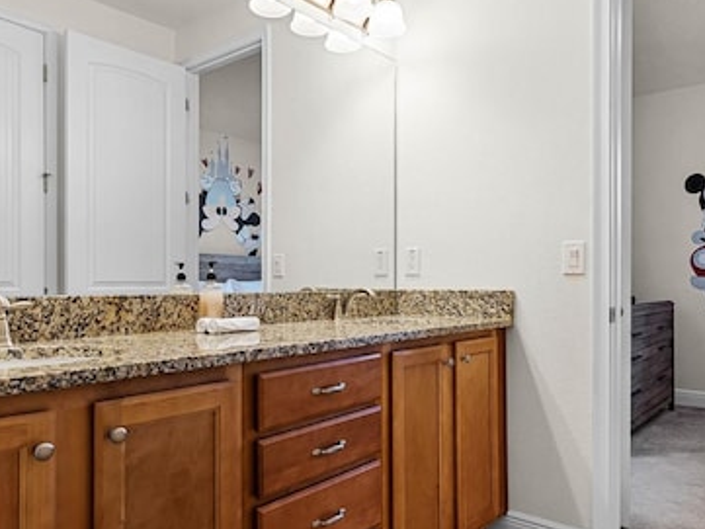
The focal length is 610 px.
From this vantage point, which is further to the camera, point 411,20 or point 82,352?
point 411,20

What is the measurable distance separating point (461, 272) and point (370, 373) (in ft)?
3.15

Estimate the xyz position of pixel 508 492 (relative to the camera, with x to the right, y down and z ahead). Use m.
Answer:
(0.60, 0.88, 2.31)

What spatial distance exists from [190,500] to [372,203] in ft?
5.52

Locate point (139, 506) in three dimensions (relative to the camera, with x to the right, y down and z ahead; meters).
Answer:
(-0.38, 0.44, 1.07)

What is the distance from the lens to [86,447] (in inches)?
39.8

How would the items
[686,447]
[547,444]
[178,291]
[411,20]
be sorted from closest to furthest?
1. [178,291]
2. [547,444]
3. [411,20]
4. [686,447]

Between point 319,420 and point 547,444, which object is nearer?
point 319,420

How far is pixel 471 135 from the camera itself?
2.47m

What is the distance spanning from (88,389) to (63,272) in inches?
25.3

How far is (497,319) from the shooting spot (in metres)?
2.29

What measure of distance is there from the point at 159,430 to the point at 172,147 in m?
1.00

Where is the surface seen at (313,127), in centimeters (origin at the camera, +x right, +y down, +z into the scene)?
(-16, -54, 245)

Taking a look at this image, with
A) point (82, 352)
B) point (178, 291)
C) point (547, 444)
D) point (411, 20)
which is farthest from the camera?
point (411, 20)

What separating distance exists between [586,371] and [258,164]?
1.37 metres

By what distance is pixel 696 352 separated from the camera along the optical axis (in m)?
4.85

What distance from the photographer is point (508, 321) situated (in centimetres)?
231

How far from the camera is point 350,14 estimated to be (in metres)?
2.49

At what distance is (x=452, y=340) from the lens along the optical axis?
2.02 metres

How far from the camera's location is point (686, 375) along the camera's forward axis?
4.89 m

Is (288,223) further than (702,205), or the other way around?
(702,205)

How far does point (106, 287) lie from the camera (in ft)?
5.41

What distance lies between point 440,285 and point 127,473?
1679 mm
